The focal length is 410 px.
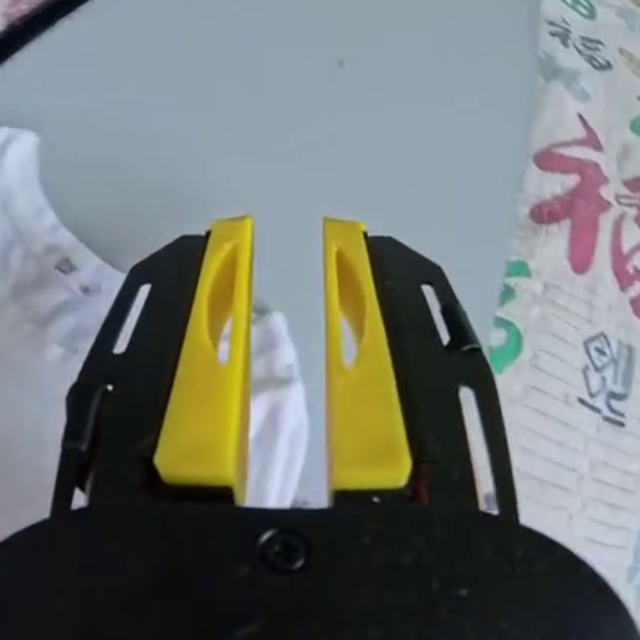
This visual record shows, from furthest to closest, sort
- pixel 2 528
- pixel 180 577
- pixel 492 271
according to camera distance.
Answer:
pixel 492 271, pixel 2 528, pixel 180 577

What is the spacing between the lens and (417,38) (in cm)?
45.7

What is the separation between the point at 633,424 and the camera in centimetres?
34.7

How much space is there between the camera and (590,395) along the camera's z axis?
348 mm

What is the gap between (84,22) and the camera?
1.240ft

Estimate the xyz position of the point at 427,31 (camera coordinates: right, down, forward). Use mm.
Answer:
(155, -385, 467)

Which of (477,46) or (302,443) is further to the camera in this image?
(477,46)

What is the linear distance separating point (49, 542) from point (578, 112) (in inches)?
26.83

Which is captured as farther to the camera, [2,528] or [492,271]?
[492,271]

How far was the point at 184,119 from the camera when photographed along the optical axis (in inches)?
13.95

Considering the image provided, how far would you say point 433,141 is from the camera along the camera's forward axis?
398 millimetres

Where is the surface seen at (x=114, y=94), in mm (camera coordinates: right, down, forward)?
(-214, -224, 351)

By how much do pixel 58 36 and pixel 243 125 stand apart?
0.293 metres

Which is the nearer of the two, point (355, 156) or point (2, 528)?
point (2, 528)

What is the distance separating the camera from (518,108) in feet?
1.463

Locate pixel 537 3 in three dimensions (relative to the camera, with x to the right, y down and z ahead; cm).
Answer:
(43.8, -57.7, 58.0)

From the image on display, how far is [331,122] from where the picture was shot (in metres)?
0.382

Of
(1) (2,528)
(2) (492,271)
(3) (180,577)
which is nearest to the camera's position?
(3) (180,577)

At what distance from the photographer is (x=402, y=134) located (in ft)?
1.288

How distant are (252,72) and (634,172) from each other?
532 millimetres

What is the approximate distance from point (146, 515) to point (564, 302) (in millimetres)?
414

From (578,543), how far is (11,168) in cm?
61.0

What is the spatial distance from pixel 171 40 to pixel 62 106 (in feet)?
0.502
